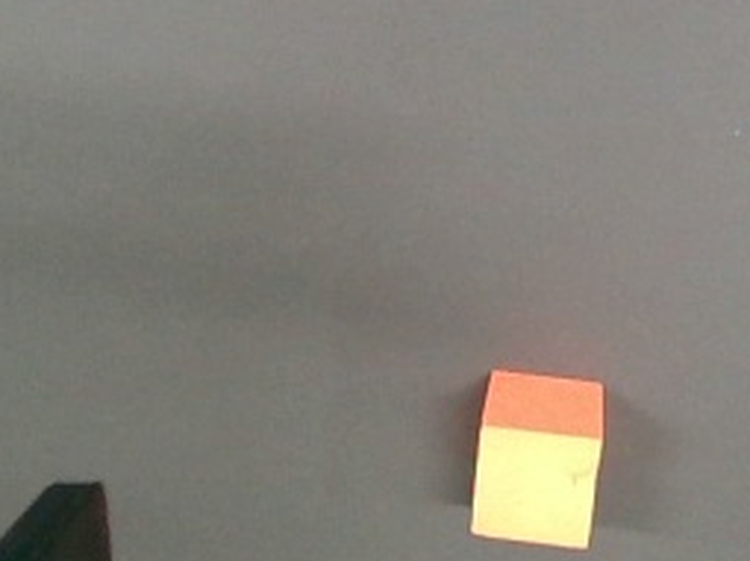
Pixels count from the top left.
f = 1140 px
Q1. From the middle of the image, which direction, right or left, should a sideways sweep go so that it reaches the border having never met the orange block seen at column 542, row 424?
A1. left

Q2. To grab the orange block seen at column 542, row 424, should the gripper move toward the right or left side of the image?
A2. right

